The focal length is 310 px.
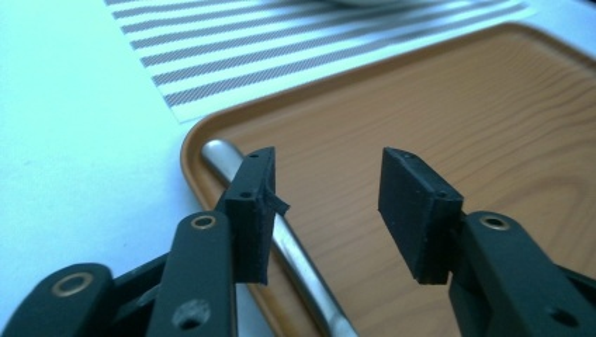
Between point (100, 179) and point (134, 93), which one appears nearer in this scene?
point (100, 179)

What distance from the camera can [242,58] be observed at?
228mm

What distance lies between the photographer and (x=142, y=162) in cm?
15.8

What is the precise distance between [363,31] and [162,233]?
24.7 centimetres

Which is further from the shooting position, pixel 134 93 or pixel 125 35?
pixel 125 35

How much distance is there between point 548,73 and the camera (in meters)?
0.278

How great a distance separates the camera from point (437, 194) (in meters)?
0.075

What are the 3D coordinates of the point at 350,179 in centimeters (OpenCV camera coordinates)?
(2.9, 0.6, 16.8)

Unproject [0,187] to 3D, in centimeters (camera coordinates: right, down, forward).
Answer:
(-13.6, 0.9, 13.9)

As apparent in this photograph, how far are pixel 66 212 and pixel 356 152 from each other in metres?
0.149

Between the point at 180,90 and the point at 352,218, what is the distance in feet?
0.441

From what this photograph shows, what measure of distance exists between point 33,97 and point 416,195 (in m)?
0.213

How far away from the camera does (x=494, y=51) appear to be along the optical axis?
11.38 inches

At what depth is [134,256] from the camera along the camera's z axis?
0.421 ft

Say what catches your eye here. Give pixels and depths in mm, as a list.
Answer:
- brown wooden tray (456, 118): 216 mm
- silver utensil handle (295, 253): 131 mm

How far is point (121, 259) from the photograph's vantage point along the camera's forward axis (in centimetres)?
12.7

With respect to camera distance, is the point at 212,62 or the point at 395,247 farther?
the point at 212,62

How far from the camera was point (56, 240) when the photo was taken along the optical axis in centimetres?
12.8
